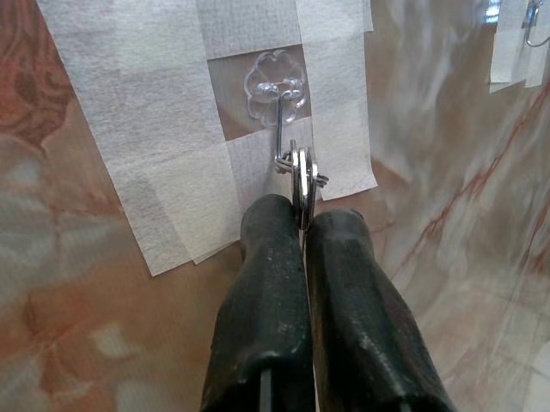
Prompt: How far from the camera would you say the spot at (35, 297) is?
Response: The depth is 8.2 centimetres.

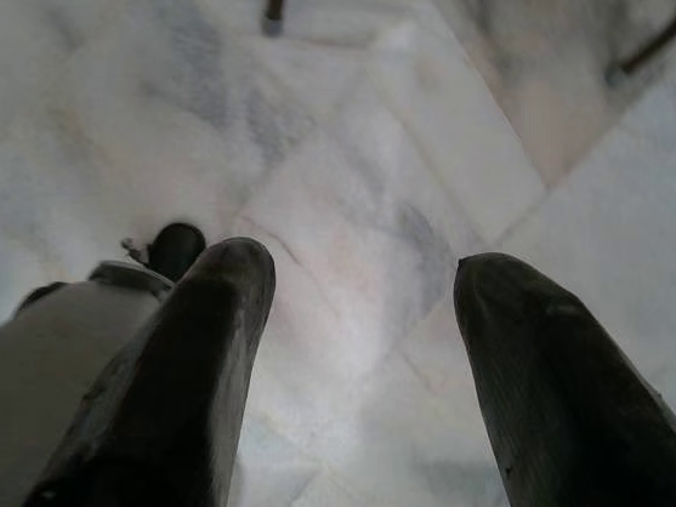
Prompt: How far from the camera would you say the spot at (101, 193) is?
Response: The depth is 59.2 centimetres.

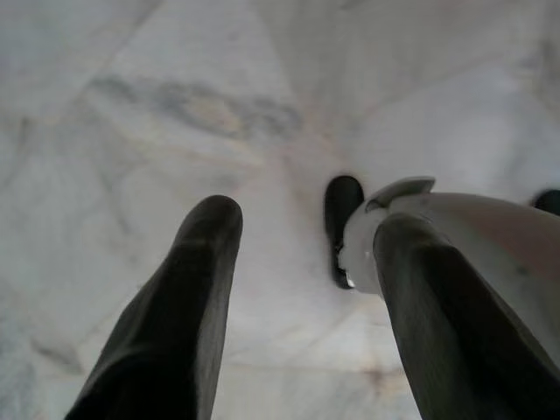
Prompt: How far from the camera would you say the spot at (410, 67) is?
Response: The depth is 58.9 centimetres.

